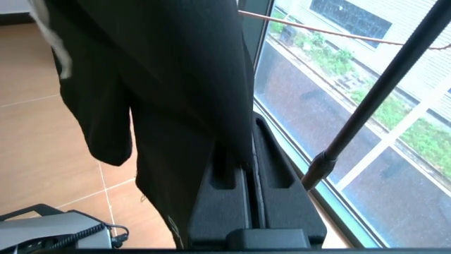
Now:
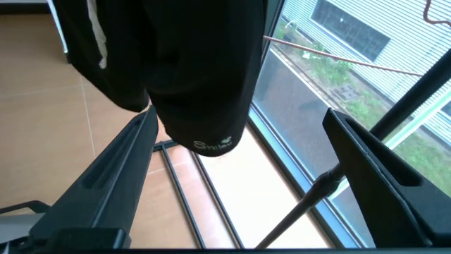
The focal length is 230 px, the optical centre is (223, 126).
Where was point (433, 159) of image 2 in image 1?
[444, 144]
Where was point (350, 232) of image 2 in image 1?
[360, 225]
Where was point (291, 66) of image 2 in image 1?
[292, 59]
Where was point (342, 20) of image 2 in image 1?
[341, 8]
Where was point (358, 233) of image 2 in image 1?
[368, 225]
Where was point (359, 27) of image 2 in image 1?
[359, 14]
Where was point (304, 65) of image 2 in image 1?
[305, 57]
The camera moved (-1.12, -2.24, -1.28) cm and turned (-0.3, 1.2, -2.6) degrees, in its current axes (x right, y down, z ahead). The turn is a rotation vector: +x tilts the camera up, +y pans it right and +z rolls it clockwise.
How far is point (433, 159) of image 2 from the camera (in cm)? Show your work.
Match in image 1: (444, 144)
Lens distortion: too large to triangulate
Depth by eye ≈ 69.9 cm
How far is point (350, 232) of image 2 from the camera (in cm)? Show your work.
Match in image 1: (360, 225)
Lens distortion: small
With the camera's turn undone = (360, 225) rotated by (0.3, -1.2, 2.6) degrees = (349, 228)
Shift in y = 228 - 232 = -4 px, too small to triangulate
Depth by eye ≈ 102.2 cm
